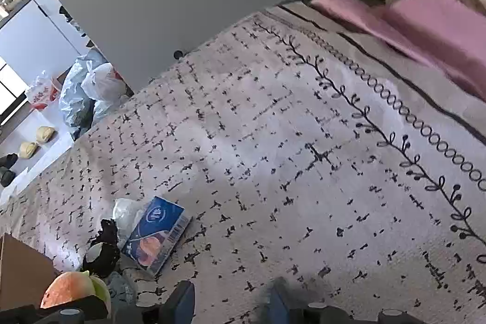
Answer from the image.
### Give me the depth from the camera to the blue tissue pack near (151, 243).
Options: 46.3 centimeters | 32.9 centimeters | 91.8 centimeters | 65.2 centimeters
32.9 centimeters

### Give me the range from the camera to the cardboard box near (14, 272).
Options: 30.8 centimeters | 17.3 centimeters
30.8 centimeters

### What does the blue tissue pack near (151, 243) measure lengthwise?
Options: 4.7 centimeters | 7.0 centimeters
7.0 centimeters

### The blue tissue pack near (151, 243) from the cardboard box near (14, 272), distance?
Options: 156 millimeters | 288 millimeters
156 millimeters

